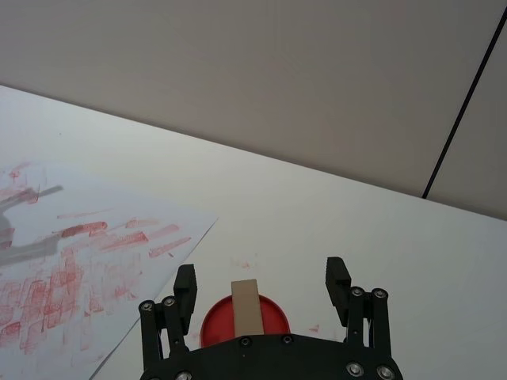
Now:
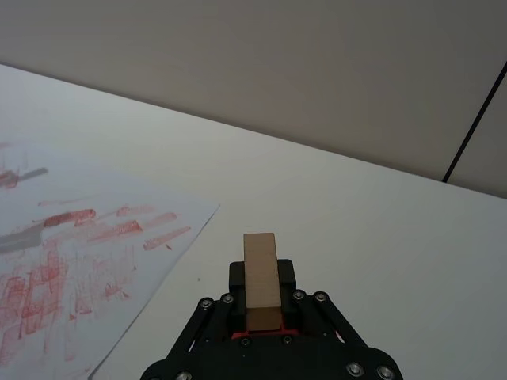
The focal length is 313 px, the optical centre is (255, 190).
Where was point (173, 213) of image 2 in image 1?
[175, 225]
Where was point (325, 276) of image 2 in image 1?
[310, 281]
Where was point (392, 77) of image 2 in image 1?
[373, 104]
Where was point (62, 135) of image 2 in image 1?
[76, 156]
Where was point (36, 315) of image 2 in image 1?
[55, 312]
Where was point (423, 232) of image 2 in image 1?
[400, 242]
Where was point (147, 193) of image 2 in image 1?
[153, 208]
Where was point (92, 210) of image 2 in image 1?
[104, 223]
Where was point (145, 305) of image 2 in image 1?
hidden
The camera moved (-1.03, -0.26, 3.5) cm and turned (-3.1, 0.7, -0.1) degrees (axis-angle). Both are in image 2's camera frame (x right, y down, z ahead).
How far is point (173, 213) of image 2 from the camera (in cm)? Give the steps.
Match in image 1: (175, 225)
Lens distortion: small
With the camera's turn undone = (175, 225) rotated by (3.1, -0.7, 0.1) degrees = (171, 208)
Parallax in y = 208 − 213 = -5 px, too small to triangulate
Depth ≈ 28.7 cm
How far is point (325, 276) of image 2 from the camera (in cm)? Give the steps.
Match in image 1: (310, 281)
Lens distortion: small
With the camera's turn undone = (310, 281) rotated by (3.1, -0.7, 0.1) degrees = (305, 263)
Parallax in x = 305 − 325 = -20 px
Pixels from centre = 305 − 255 = 50 px
Depth = (focal length × move right − pixels from centre × move ahead) ÷ parallax = (313 × (-1.03) − 50 × 3.5) ÷ (-20) = (-322.39 − 175) ÷ (-20) = -497.39 ÷ (-20) = 24.9 cm
